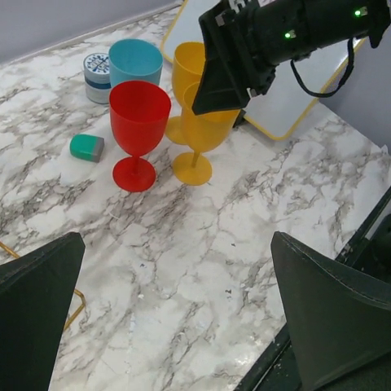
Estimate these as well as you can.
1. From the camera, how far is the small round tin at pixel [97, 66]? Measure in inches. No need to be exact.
approximately 23 in
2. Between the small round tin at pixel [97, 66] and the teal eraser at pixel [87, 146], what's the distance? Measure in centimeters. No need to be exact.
approximately 16 cm
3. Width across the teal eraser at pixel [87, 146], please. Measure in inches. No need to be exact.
approximately 2 in
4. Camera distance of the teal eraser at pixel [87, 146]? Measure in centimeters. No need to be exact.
approximately 55 cm
